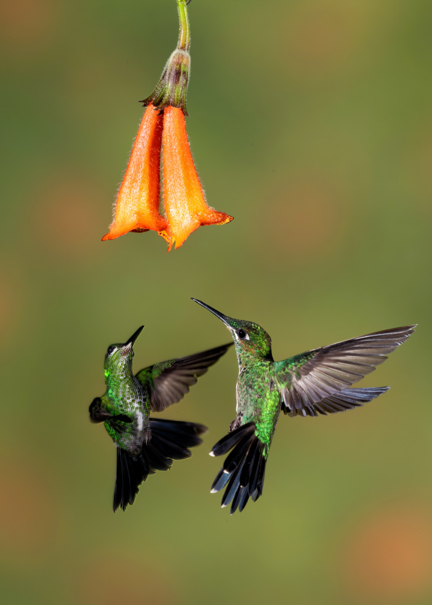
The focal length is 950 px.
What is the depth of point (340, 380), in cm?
41.9
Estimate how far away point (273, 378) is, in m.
0.45
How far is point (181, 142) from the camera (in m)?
0.38
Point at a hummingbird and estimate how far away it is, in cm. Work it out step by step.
Position in the image: (288, 396)
Edges: (212, 485), (415, 325)
Size in pixels = √((415 - 212)² + (485 - 325)²) = 258 px
Real size ≈ 11.8 cm
Depth = focal length · real size / size in pixels = 950 · 11.8 / 258 = 43.4 cm
